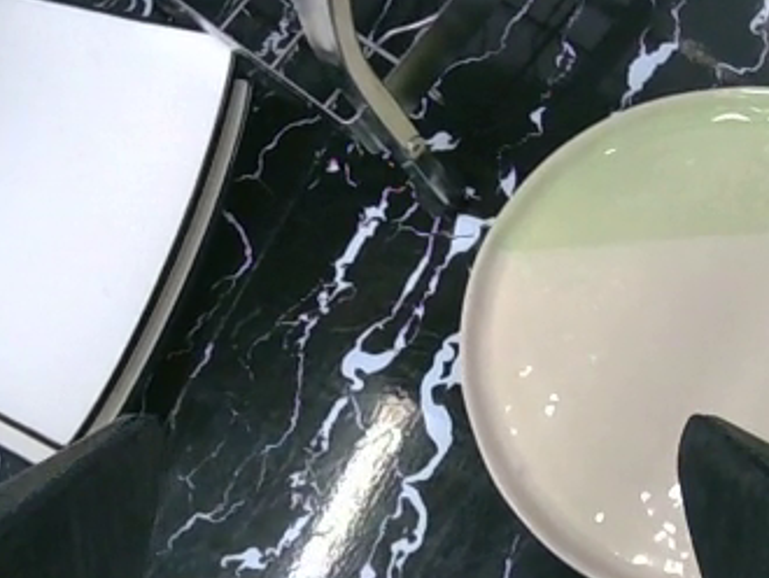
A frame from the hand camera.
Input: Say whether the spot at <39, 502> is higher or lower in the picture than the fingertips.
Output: Lower.
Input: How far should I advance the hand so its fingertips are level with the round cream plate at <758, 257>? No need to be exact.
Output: Approx. 171 mm.
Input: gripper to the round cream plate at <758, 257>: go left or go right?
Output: Right.
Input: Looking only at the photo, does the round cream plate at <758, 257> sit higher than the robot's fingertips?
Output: Yes.
